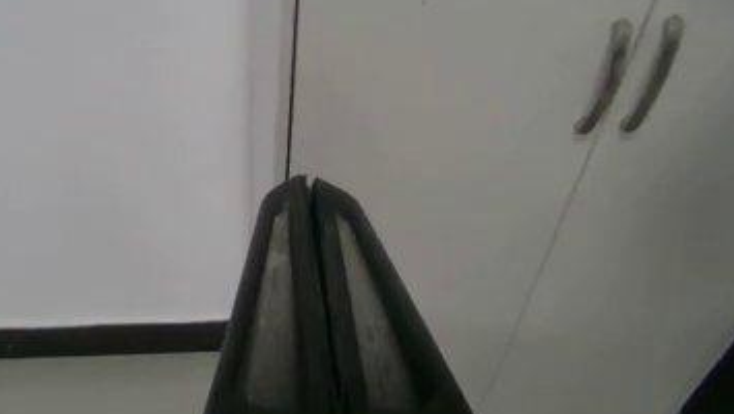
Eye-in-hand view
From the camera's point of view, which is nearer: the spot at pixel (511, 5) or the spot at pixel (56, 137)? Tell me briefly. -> Should be the spot at pixel (511, 5).
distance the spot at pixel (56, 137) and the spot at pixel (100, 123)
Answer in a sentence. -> I'd say 6.3 centimeters.
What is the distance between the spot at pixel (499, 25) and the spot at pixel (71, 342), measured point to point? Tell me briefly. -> About 85.7 centimeters.
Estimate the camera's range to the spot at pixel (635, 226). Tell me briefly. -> Close to 69.8 centimeters.
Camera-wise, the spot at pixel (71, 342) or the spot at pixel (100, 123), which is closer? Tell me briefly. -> The spot at pixel (100, 123), it seems.
